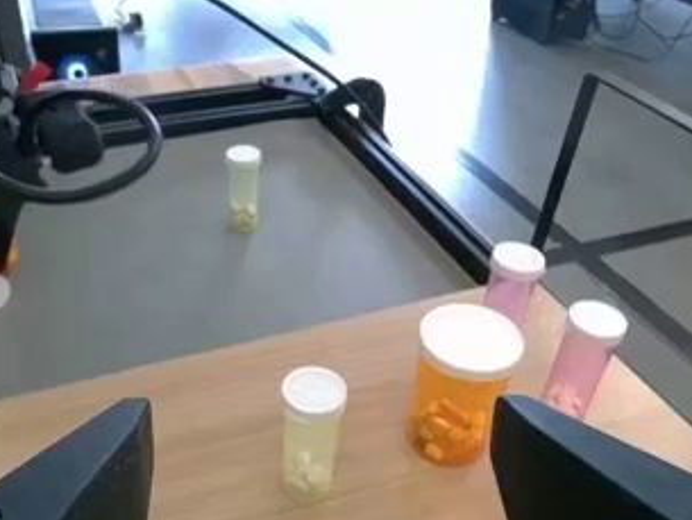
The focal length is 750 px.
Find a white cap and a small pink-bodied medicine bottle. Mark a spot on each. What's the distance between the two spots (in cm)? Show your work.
White cap: pixel (473, 346), depth ≈ 31.6 cm
Small pink-bodied medicine bottle: pixel (595, 330), depth ≈ 33.3 cm
Offset across the image ≈ 6.0 cm
Depth offset = 33.3 − 31.6 = 1.7 cm
Total distance = √(offset across the image² + depth offset²) = √(6.0² + 1.7²) = 6.2 cm
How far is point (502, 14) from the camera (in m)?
3.75
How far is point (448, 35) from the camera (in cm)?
357.4
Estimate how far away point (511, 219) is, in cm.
227.9
